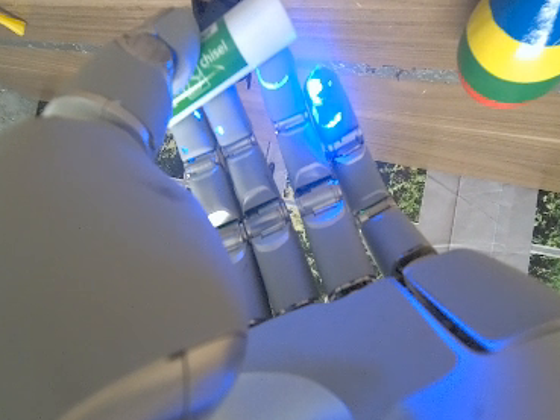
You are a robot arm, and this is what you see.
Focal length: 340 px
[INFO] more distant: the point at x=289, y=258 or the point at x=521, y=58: The point at x=521, y=58
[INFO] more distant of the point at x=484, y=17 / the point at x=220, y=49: The point at x=484, y=17
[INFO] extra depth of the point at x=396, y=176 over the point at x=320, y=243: 16.0 inches
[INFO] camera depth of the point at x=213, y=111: 5.5 inches
